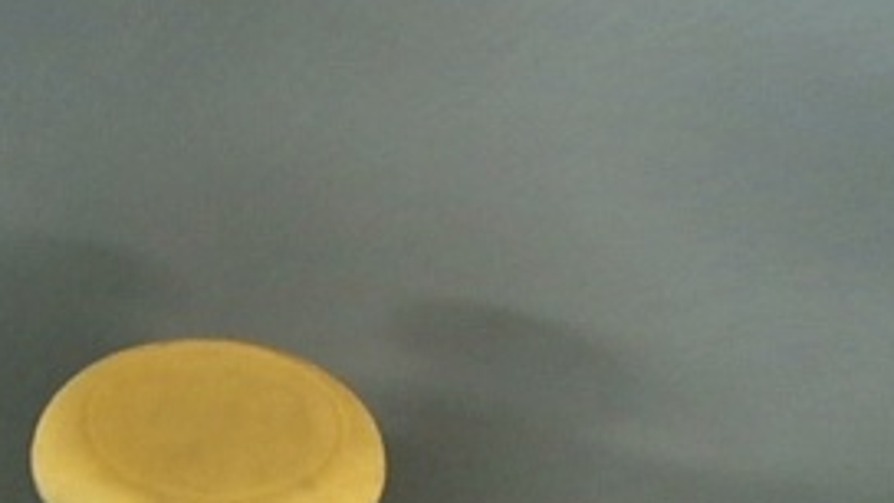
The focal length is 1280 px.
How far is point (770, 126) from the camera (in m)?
0.193
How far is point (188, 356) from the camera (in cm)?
15.6
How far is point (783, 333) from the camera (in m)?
0.197
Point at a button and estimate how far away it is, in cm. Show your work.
Pixel: (211, 455)
Edge pixels: (31, 466), (386, 466)
Size in the image = 386 - 31 = 355 px
True size ≈ 3.9 cm
Distance = focal length · true size / size in the image = 1280 · 3.9 / 355 = 14.1 cm
